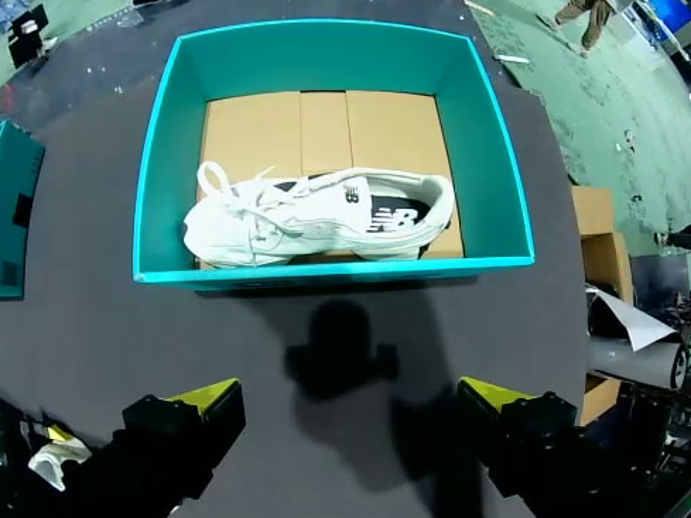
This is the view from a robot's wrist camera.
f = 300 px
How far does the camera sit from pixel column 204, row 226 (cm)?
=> The camera is 28.6 centimetres from pixel column 204, row 226.
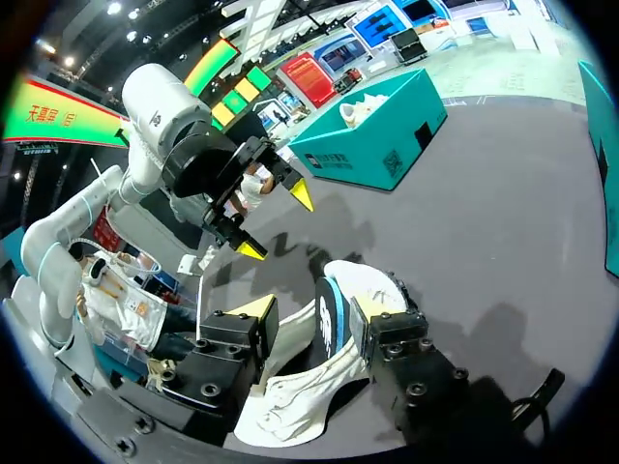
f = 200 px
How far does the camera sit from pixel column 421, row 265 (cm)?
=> The camera is 23.2 centimetres from pixel column 421, row 265.
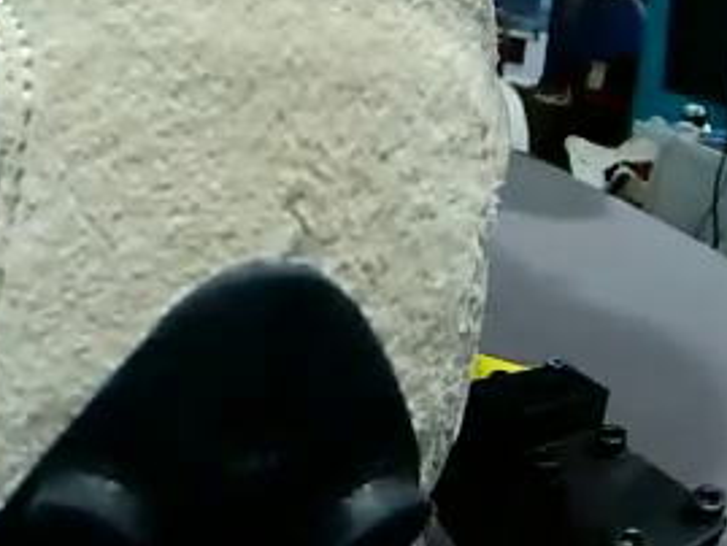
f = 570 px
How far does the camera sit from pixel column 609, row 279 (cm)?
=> The camera is 26.6 centimetres from pixel column 609, row 279.
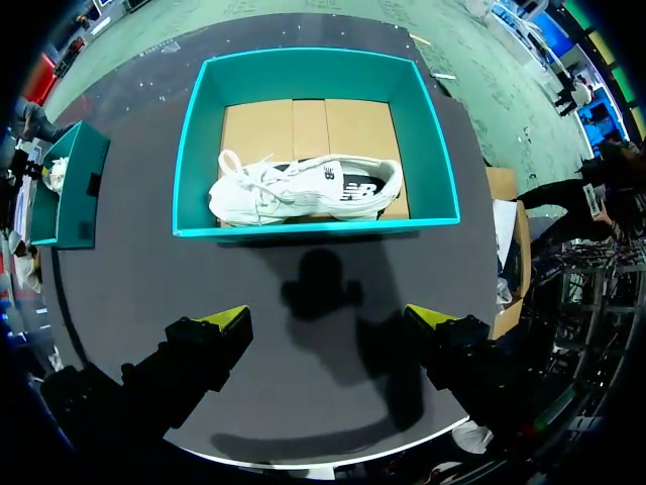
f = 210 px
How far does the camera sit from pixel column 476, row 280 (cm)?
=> The camera is 40.1 centimetres from pixel column 476, row 280.
